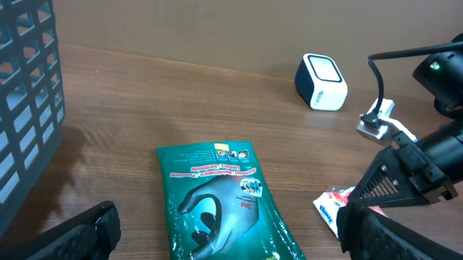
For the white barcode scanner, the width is 0.111 meters.
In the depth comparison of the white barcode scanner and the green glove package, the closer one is the green glove package.
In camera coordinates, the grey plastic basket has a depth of 0.230 meters.
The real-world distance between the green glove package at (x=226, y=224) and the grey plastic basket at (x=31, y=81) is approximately 0.243 meters.
